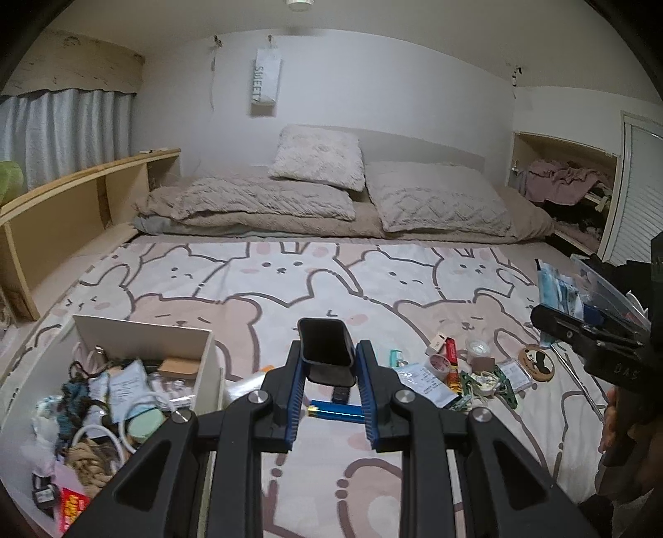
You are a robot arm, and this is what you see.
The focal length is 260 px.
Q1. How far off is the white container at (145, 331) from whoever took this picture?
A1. 27.5 centimeters.

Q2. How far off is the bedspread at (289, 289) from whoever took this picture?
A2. 58.8 centimeters.

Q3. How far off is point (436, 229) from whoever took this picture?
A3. 92.9 centimeters.

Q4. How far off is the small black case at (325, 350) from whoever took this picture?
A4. 10.6 centimeters.

